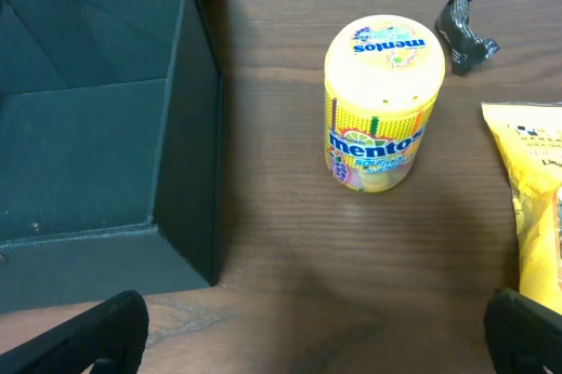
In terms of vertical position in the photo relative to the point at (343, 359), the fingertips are further up.
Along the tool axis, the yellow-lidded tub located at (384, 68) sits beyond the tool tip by 9 centimeters.
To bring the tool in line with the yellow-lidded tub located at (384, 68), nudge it right.
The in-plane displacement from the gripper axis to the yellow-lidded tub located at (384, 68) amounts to 3 centimeters right and 6 centimeters up.
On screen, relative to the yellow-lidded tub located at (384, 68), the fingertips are lower.
